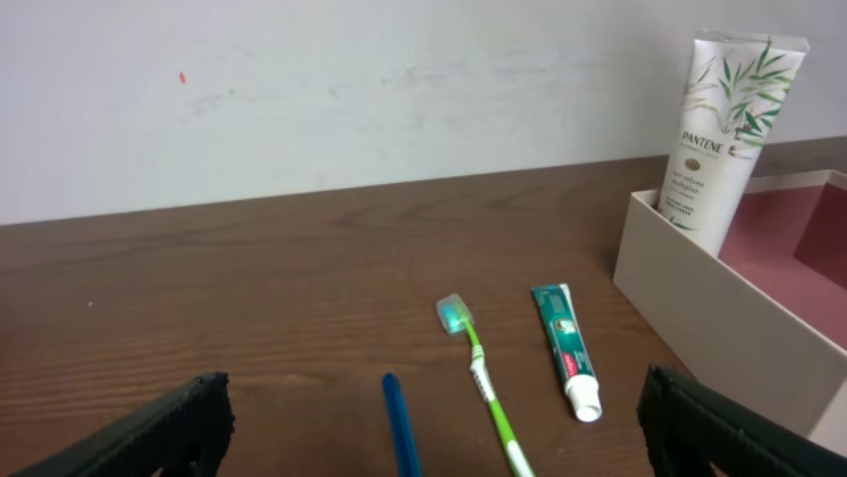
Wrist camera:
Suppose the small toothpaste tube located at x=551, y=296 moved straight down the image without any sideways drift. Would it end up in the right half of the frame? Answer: yes
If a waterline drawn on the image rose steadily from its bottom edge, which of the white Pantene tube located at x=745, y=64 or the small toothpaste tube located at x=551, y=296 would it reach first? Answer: the small toothpaste tube
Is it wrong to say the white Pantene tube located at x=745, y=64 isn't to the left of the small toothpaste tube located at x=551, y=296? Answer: no
